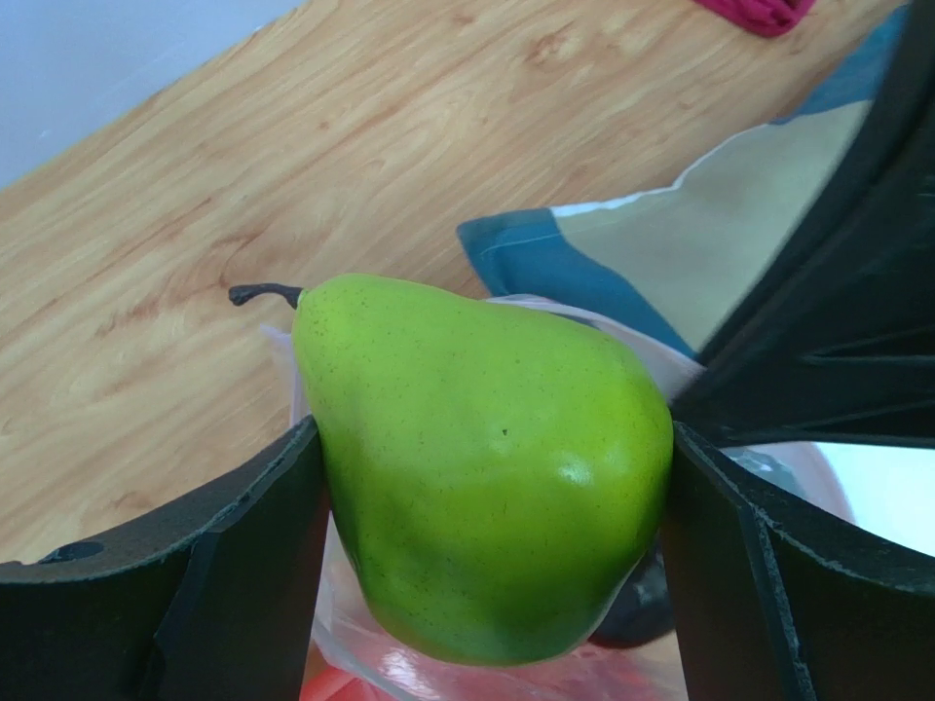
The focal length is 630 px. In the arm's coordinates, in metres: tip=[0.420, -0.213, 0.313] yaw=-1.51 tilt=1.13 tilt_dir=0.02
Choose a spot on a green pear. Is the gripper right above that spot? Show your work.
Green pear: at (486, 468)
Going straight down, the gripper lands at: (499, 437)
Offset right in the picture ≈ -0.006 m
Offset up in the picture ≈ -0.010 m
Picture right, in the arm's axes = (cos(yaw), sin(yaw)) = (cos(-1.51), sin(-1.51)) = (0.061, -0.998)
Picture up, in the arm's axes = (-sin(yaw), cos(yaw)) = (0.998, 0.061)
Move = offset right · picture right + offset up · picture up = -0.006 · (0.061, -0.998) + (-0.010) · (0.998, 0.061) = (-0.010, 0.005) m
Target = tip + move = (0.420, -0.213) + (-0.010, 0.005) = (0.410, -0.208) m
Distance to move = √((-0.010)² + 0.005²) = 0.011 m
Lined up (within 0.02 m)? 0.011 < 0.02, so yes
